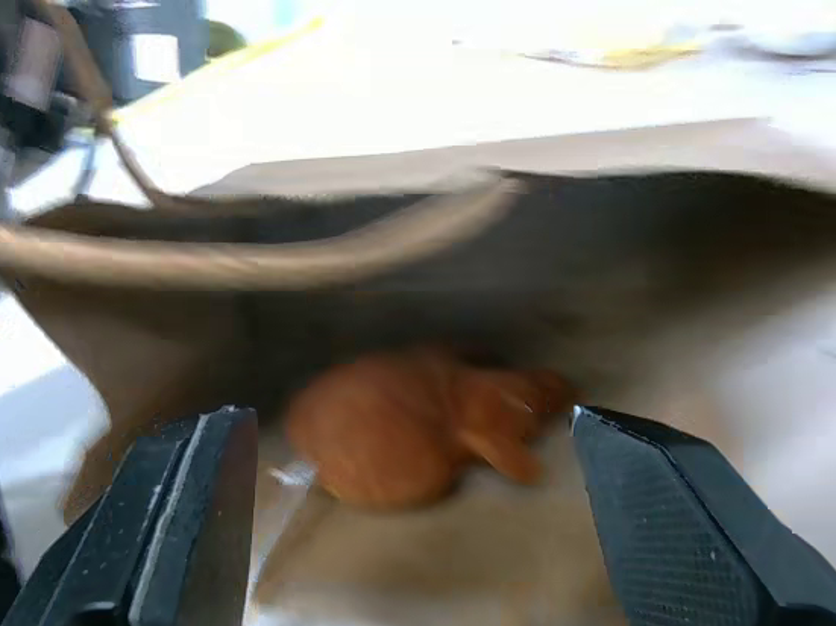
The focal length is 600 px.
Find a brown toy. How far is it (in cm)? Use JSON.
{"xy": [390, 425], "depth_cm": 19.1}
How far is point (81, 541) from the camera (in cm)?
6.2
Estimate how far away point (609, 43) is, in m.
0.518
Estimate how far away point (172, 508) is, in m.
0.065
